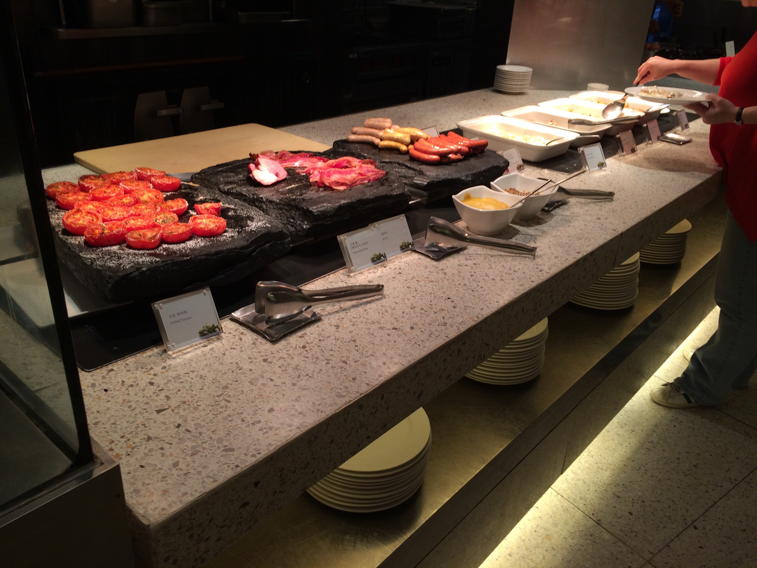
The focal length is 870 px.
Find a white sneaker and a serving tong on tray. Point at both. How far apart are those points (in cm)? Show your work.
White sneaker: at (672, 397), depth ≈ 269.4 cm
Serving tong on tray: at (294, 306), depth ≈ 152.4 cm
Difference across the image ≈ 110.7 cm
Depth difference = 269.4 − 152.4 = 117.0 cm
Total distance = √(difference across the image² + depth difference²) = √(110.7² + 117.0²) = 161.1 cm
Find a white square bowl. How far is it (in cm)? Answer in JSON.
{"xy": [484, 216], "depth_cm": 179.4}
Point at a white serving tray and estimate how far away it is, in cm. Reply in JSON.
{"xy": [518, 128], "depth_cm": 244.2}
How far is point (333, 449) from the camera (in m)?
1.355
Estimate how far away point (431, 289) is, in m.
1.631
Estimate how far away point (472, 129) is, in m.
2.367
